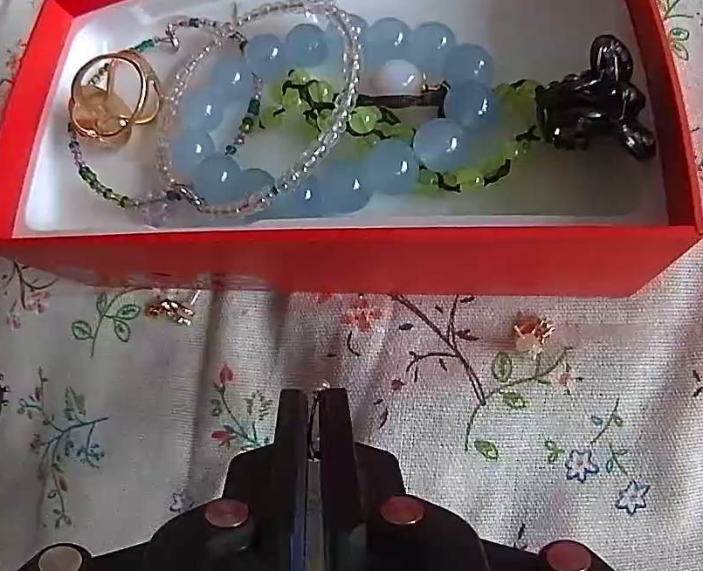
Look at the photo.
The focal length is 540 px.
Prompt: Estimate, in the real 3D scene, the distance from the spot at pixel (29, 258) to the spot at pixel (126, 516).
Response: Straight line: 0.088 m.

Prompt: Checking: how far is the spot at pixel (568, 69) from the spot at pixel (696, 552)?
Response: About 0.130 m.

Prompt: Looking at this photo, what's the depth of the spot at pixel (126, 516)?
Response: About 0.154 m.

